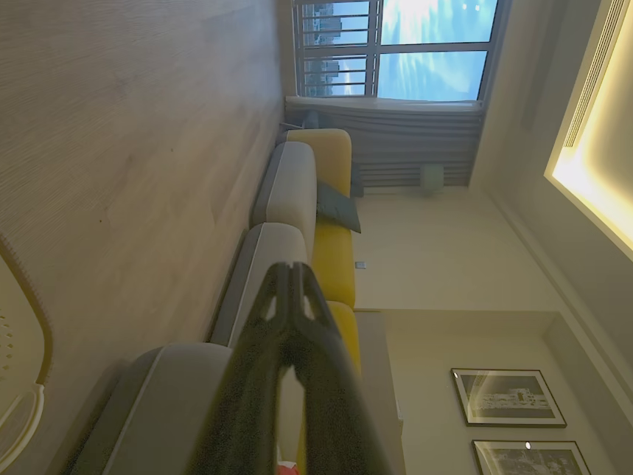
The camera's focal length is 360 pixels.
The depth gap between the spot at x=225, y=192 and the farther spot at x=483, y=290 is 4.0 feet.
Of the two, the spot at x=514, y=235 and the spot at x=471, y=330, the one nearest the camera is the spot at x=471, y=330.
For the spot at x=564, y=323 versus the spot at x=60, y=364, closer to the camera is the spot at x=60, y=364.
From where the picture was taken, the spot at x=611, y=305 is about 8.4 feet away.
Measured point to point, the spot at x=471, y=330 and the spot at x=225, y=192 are 7.3 feet apart.
